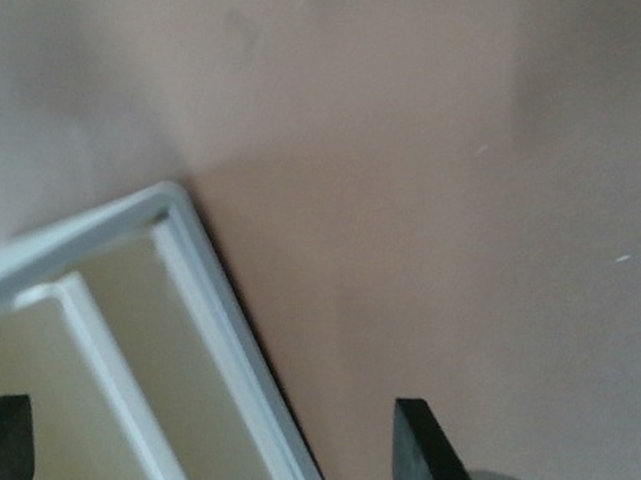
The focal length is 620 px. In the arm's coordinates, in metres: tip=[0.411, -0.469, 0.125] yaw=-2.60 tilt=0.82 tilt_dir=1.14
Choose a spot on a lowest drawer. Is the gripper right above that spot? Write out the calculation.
Lowest drawer: at (160, 445)
Spot straight below the gripper: (443, 226)
Gap right in the image ≈ -0.108 m
Gap up in the image ≈ -0.149 m
Image right, in the arm's axes = (cos(yaw), sin(yaw)) = (cos(-2.60), sin(-2.60)) = (-0.857, -0.516)
Image up, in the arm's axes = (-sin(yaw), cos(yaw)) = (0.516, -0.857)
Move = gap right · image right + gap up · image up = -0.108 · (-0.857, -0.516) + (-0.149) · (0.516, -0.857) = (0.016, 0.183) m
Target = tip + move = (0.411, -0.469) + (0.016, 0.183) = (0.427, -0.286) m
Distance to move = √(0.016² + 0.183²) = 0.184 m
Lined up (within 0.02 m)? 0.184 ≥ 0.02, so no
